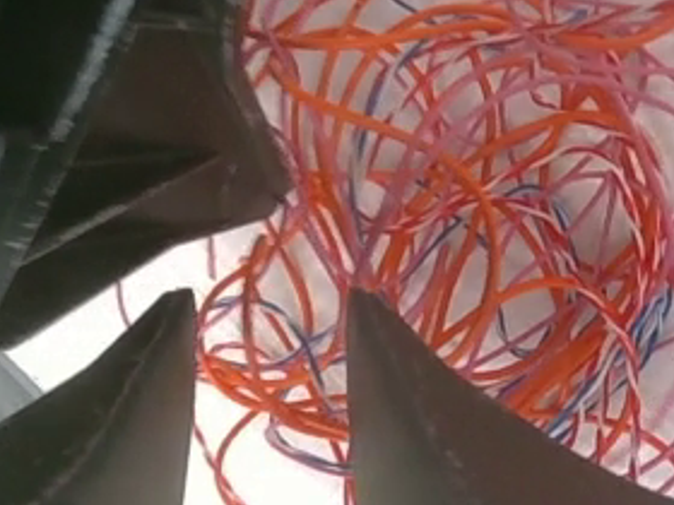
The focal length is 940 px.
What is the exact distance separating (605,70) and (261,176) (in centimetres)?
7.5

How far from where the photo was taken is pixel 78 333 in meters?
0.252

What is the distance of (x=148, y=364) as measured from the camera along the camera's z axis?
0.386 ft

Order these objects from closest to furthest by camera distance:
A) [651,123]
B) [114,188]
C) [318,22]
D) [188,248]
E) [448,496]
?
[448,496]
[114,188]
[651,123]
[318,22]
[188,248]

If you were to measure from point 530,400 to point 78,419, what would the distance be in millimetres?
124

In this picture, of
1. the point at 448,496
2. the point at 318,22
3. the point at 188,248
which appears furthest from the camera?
the point at 188,248

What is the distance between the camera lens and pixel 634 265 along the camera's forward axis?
193mm

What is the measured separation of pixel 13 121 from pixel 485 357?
0.425 feet

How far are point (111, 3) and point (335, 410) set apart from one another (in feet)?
0.462

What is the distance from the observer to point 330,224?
21.0cm

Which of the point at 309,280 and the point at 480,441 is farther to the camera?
the point at 309,280

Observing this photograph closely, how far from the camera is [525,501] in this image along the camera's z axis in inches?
2.91

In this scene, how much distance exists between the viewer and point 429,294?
8.10 inches

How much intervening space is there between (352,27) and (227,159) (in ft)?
0.209

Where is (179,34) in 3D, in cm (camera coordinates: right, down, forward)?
(-2.1, -3.0, 12.6)

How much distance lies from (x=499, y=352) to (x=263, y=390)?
0.183 feet

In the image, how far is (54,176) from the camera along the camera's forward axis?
0.109m

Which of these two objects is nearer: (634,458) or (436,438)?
(436,438)

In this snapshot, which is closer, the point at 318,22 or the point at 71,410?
the point at 71,410

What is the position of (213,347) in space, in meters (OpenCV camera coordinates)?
(-0.030, 0.023, 0.231)

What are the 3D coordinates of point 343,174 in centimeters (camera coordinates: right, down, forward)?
(0.2, -1.8, 20.9)

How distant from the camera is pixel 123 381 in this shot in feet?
0.352

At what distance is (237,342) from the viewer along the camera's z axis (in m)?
0.229
